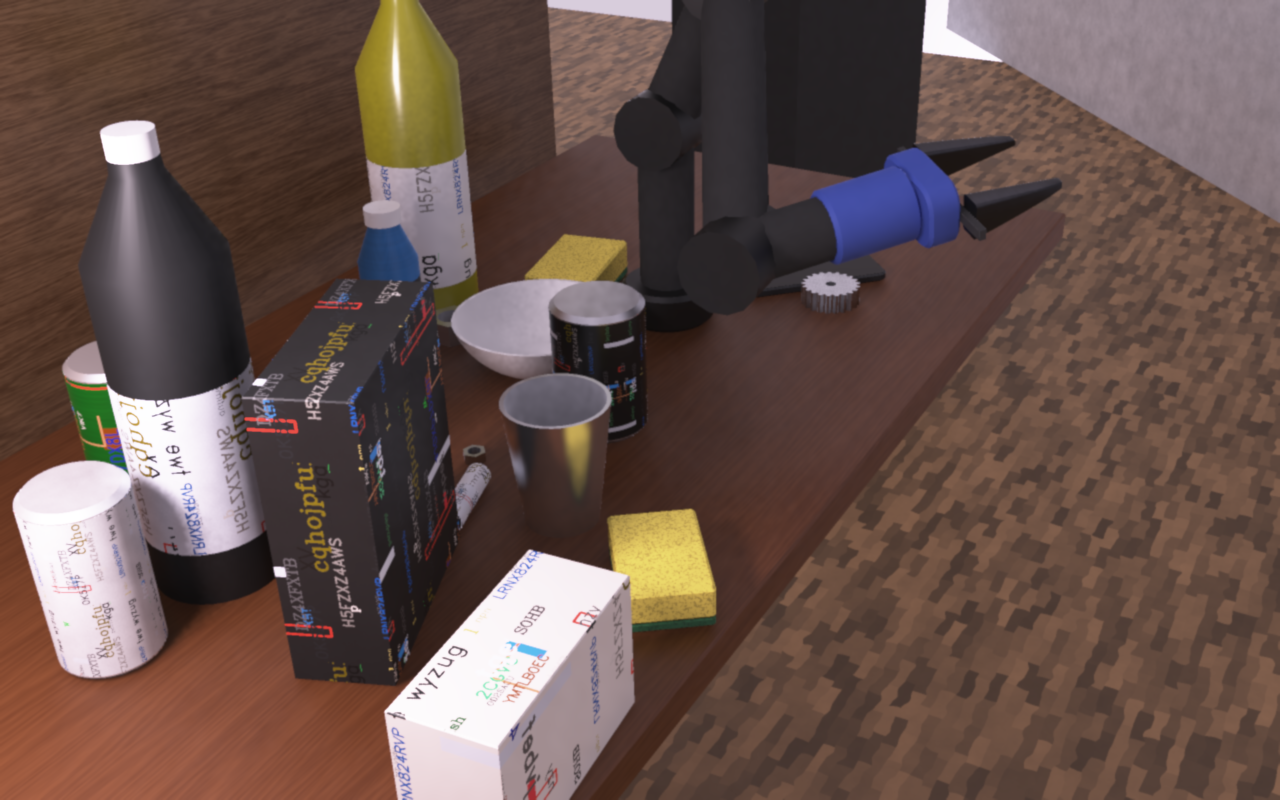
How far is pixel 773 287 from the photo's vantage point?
129.6 cm

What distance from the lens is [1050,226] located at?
4.692 feet

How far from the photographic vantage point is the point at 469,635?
722 mm

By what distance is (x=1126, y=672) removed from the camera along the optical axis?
87.61 inches

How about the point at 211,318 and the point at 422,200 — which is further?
the point at 422,200

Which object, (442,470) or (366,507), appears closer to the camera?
(366,507)

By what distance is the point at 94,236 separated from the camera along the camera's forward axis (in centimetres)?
79.9

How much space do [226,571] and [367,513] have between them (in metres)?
0.182

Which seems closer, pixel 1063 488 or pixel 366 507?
pixel 366 507

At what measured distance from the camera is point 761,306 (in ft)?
4.198

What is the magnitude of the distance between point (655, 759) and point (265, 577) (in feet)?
4.163

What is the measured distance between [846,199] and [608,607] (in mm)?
404

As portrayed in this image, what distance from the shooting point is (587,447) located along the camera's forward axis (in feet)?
3.028

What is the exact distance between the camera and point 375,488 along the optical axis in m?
0.773

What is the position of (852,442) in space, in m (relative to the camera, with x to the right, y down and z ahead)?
(0.165, 0.033, 1.063)

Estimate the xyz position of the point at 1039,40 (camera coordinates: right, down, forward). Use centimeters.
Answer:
(146.6, -131.9, 501.4)

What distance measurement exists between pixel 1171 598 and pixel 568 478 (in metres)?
1.781
